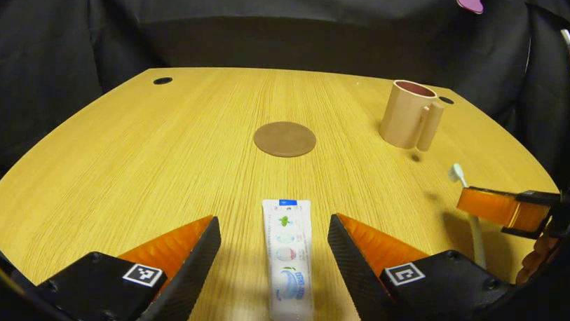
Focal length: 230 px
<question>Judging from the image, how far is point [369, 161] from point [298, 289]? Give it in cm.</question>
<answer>21.1 cm</answer>
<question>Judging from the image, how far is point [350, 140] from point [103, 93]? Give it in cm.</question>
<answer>74.2 cm</answer>
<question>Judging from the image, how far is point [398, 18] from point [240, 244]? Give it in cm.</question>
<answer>70.3 cm</answer>
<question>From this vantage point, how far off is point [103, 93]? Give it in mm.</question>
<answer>519 mm</answer>
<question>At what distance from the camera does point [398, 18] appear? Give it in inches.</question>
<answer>17.9 in</answer>
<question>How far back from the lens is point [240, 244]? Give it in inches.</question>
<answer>7.5 in</answer>
